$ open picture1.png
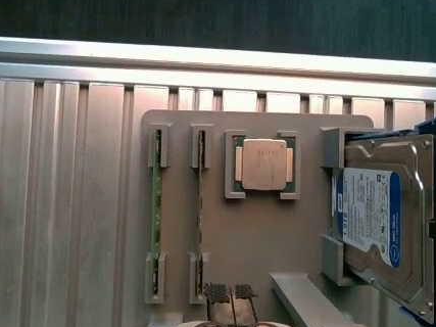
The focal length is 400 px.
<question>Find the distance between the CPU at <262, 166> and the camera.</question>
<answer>From the viewpoint of this photo, the CPU at <262, 166> is 13.5 inches away.</answer>
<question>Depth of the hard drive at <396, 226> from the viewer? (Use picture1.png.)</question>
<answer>The distance between the camera and the hard drive at <396, 226> comes out to 9.8 inches.</answer>
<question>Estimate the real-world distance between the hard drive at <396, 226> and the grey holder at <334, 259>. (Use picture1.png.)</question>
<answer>Straight-line distance, the hard drive at <396, 226> to the grey holder at <334, 259>: 3.7 inches.</answer>
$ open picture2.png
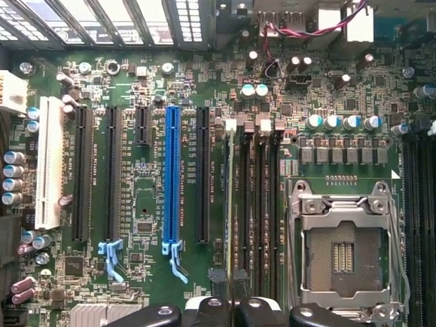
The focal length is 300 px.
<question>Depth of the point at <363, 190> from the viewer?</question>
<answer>The point at <363, 190> sits 8.2 inches from the camera.</answer>
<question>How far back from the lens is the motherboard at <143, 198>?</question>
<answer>The camera sees the motherboard at <143, 198> at a depth of 8.1 inches.</answer>
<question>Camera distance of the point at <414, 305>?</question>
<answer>Looking through the camera, the point at <414, 305> is about 7.9 inches away.</answer>
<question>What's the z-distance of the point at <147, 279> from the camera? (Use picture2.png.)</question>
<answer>From where the picture was taken, the point at <147, 279> is about 7.9 inches away.</answer>
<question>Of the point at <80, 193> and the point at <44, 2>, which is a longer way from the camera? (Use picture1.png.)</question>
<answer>As for the point at <80, 193> and the point at <44, 2>, the farther away is the point at <44, 2>.</answer>
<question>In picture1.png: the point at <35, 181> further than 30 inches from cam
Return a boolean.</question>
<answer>false</answer>
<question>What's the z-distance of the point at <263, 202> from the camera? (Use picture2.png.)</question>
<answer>Along the camera's viewing axis, the point at <263, 202> is 8.0 inches out.</answer>
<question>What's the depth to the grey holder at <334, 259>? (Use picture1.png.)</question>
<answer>The grey holder at <334, 259> lies at roughly 13.0 inches from the camera.</answer>
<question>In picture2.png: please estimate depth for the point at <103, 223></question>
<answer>In camera coordinates, the point at <103, 223> has a depth of 8.0 inches.</answer>
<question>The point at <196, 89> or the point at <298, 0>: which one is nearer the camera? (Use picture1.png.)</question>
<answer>Between the point at <196, 89> and the point at <298, 0>, the one closer to the camera is the point at <196, 89>.</answer>
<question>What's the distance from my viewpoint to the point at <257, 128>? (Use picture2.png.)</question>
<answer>Looking through the camera, the point at <257, 128> is about 7.9 inches away.</answer>
